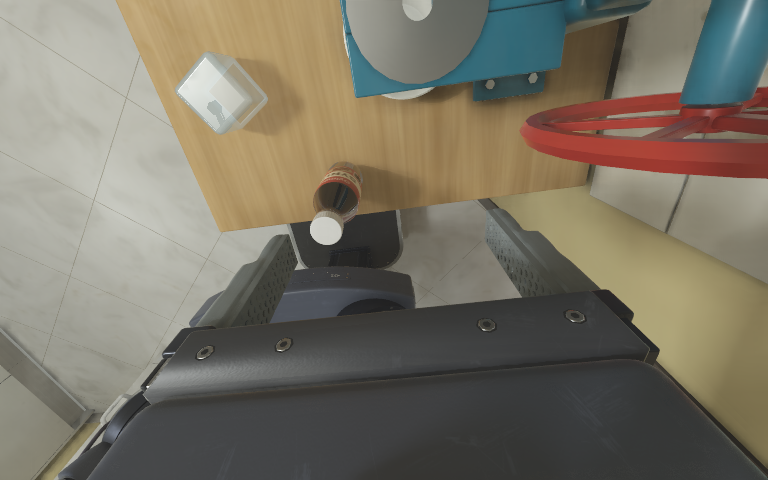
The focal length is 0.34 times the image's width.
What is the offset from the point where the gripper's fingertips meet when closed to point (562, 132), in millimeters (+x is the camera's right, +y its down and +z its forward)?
(93, -55, -13)

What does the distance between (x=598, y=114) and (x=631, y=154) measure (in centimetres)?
15.7

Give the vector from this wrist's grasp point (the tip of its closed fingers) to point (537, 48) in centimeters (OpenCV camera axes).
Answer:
(12.6, -15.8, 7.3)

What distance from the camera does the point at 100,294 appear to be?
1639mm

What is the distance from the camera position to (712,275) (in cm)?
32.2

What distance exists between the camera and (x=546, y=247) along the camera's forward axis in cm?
11.6

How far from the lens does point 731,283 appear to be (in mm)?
304

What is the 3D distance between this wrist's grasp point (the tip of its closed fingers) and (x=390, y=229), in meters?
1.04

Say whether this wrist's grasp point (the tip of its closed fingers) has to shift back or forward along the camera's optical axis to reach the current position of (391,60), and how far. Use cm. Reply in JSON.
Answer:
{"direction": "forward", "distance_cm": 7.3}

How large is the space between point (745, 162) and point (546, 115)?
0.449 feet

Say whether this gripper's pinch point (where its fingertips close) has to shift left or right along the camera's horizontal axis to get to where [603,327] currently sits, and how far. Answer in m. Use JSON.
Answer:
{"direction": "right", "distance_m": 0.047}

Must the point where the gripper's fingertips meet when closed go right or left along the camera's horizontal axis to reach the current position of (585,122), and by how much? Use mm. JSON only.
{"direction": "right", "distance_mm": 130}

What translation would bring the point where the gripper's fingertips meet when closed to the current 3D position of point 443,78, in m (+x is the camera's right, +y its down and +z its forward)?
(0.049, -0.138, 0.082)

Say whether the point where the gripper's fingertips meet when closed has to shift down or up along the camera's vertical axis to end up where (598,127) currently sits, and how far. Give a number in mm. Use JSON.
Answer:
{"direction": "up", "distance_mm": 71}

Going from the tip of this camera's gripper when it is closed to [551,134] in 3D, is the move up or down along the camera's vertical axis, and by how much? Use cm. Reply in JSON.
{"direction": "up", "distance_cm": 5.6}

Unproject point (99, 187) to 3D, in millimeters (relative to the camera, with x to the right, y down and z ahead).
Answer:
(-1351, -249, 1345)

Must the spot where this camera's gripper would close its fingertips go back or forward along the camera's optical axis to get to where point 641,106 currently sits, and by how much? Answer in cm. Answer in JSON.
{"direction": "forward", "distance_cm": 6.7}

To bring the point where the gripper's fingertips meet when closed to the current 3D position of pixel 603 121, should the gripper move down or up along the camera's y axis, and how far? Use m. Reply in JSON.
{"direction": "up", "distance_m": 0.074}

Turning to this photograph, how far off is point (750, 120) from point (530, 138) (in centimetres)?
9.6

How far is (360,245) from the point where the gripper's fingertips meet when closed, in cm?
107.6
